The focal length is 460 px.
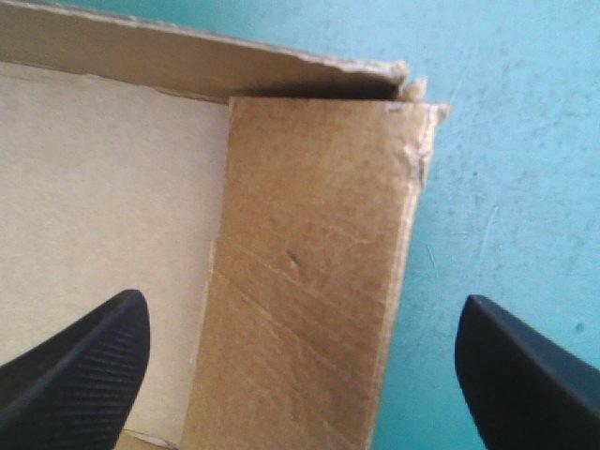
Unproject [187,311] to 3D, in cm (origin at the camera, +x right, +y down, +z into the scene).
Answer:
(-5.7, 5.6, 23.9)

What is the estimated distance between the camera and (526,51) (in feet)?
0.69

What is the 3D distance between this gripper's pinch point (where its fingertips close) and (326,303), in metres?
0.02

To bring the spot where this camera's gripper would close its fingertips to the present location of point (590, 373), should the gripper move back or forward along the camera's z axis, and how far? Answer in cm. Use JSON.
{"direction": "back", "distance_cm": 3.9}

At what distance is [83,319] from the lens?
10.1 centimetres

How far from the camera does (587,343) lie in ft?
0.73

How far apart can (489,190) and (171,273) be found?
0.16 m

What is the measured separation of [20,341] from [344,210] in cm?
21.0

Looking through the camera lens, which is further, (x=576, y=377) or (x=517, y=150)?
(x=517, y=150)

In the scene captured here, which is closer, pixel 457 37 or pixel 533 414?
pixel 533 414

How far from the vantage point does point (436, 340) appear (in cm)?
23.0

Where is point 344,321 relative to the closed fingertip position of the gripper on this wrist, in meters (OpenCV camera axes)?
(0.012, 0.002, 0.013)

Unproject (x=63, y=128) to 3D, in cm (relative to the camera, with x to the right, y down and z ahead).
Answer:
(-11.8, -3.7, 23.3)

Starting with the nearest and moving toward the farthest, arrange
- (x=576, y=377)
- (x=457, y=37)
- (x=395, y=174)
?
1. (x=576, y=377)
2. (x=395, y=174)
3. (x=457, y=37)

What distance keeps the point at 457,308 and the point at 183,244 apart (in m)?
0.14

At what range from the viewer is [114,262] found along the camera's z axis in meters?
0.24

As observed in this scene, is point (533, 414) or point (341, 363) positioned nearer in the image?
point (533, 414)

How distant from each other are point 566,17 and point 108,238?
240 millimetres

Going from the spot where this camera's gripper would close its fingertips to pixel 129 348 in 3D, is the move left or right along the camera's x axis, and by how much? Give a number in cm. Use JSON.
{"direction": "left", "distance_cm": 4.1}

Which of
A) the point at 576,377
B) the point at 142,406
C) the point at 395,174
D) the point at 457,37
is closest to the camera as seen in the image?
the point at 576,377

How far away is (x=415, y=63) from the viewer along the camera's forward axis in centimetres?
21.5

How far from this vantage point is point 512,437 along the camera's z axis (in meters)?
0.10

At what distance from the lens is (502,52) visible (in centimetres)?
21.1

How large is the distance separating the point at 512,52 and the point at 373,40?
0.06m

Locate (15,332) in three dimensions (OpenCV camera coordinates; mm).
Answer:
(-151, 69, 249)

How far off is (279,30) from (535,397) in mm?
184

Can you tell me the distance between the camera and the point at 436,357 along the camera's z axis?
9.08 inches
